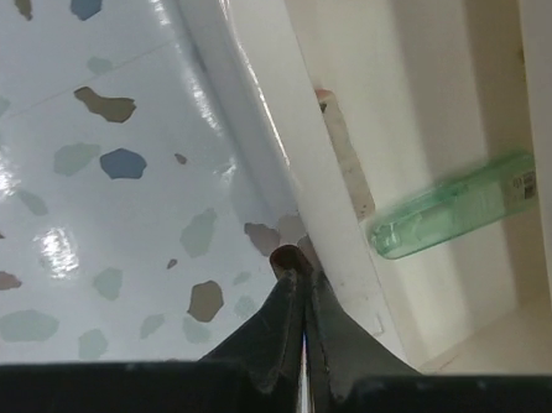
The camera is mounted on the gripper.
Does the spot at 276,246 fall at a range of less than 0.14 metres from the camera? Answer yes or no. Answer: no
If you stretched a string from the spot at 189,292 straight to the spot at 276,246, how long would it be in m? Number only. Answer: 0.042
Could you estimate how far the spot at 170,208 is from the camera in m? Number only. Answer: 0.194
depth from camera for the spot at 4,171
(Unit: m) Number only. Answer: 0.171
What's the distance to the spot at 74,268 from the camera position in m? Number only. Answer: 0.192
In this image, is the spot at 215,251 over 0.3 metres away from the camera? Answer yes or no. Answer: no
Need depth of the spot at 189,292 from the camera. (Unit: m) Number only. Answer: 0.212
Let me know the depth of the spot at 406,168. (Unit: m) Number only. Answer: 0.206
